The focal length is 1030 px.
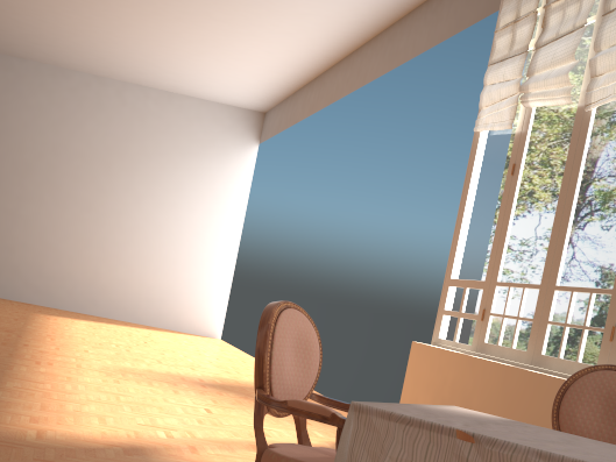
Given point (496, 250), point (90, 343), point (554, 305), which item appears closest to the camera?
point (554, 305)

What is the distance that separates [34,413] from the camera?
580 cm

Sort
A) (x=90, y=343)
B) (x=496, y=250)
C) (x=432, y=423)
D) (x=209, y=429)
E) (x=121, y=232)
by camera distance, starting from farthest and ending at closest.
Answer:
(x=121, y=232) → (x=90, y=343) → (x=496, y=250) → (x=209, y=429) → (x=432, y=423)

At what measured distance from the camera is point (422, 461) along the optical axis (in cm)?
291

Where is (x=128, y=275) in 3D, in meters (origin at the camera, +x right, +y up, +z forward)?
(-3.07, -0.75, 17.50)

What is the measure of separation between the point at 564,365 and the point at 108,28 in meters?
9.60

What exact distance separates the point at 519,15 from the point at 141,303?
1120 cm

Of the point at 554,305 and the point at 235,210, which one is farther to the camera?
the point at 235,210

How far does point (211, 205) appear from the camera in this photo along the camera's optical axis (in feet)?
58.6

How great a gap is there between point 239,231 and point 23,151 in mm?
3892

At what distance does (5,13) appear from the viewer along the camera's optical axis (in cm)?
1406

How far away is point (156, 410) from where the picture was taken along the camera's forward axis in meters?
7.03

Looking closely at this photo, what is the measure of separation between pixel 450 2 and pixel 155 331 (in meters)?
8.61

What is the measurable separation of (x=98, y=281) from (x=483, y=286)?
1125 cm

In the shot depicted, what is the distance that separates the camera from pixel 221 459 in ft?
18.3

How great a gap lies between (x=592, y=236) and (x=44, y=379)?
13.0 ft

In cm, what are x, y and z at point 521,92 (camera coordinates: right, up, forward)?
(140, 91, 711)

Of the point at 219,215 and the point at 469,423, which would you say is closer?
the point at 469,423

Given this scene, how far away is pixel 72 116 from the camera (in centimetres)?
1734

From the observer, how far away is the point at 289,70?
14.4m

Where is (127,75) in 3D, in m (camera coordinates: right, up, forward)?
(-2.95, 2.54, 16.93)

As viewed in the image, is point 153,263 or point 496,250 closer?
point 496,250

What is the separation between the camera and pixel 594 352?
5.64 metres
